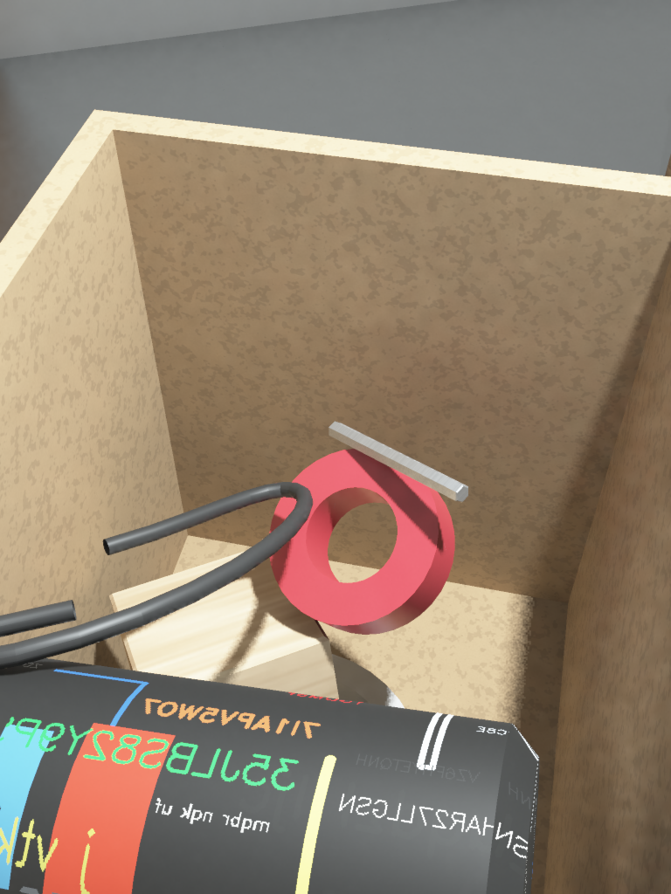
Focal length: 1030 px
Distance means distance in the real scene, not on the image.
I'd like to know the distance between pixel <124, 427> and pixel <484, 210>. Answer in a sentence.
The distance separating pixel <124, 427> and pixel <484, 210> is roughly 15.5 centimetres.

how far away is pixel <124, 427> from the camera in this shot
Answer in a sentence.
Pixel <124, 427> sits 38.6 centimetres from the camera.

At what distance from the camera does pixel <646, 529> appear? Answer in a sentence.
From the viewpoint of this photo, pixel <646, 529> is 28.3 centimetres away.

